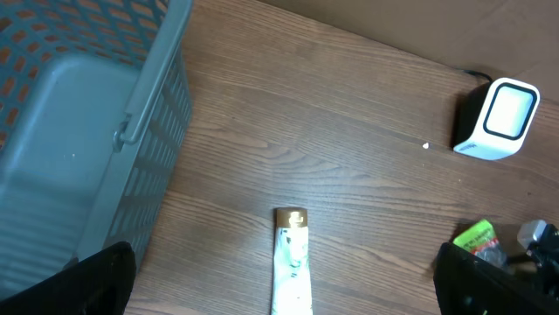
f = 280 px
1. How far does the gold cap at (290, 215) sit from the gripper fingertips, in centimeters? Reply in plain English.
Around 34.0 cm to the gold cap at (290, 215).
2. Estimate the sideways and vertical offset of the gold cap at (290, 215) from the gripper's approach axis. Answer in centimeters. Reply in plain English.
Move the gripper 1.4 cm right and 19.5 cm down.
